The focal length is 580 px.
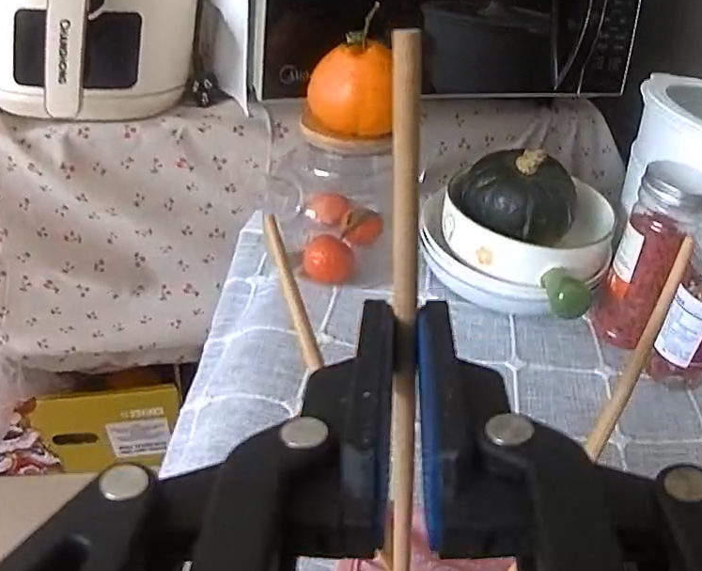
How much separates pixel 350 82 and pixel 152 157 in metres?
0.238

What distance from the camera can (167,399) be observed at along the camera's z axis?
605 mm

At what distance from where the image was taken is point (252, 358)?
1.299ft

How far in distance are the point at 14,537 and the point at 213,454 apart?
1.381 ft

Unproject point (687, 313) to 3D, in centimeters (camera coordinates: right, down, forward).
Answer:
(23.2, 2.9, 35.6)

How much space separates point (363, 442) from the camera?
0.083m

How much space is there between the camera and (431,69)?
0.533 metres

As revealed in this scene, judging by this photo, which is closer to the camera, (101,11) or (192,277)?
(101,11)

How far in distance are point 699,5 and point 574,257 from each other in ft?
1.731

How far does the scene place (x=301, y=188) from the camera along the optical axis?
43.1cm

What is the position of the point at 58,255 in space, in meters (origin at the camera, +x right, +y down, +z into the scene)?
(-0.290, -0.018, 0.523)

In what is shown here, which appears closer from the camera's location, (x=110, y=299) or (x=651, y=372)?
(x=651, y=372)

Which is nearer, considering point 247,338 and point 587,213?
point 247,338

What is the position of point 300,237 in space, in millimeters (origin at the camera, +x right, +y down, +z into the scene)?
(-42, -39, 472)

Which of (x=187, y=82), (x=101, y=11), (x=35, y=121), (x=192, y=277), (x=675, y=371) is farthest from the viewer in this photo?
(x=192, y=277)

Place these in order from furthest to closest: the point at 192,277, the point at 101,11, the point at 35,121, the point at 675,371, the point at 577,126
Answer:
1. the point at 577,126
2. the point at 192,277
3. the point at 35,121
4. the point at 101,11
5. the point at 675,371

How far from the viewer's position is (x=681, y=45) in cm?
67.5

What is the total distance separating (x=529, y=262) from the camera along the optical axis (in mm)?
412

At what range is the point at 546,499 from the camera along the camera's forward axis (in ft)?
0.220

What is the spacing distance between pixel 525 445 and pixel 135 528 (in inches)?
2.10

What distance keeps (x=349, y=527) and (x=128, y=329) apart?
54.4cm

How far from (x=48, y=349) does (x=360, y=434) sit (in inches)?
20.71

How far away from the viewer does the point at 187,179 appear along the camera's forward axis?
54.8 cm
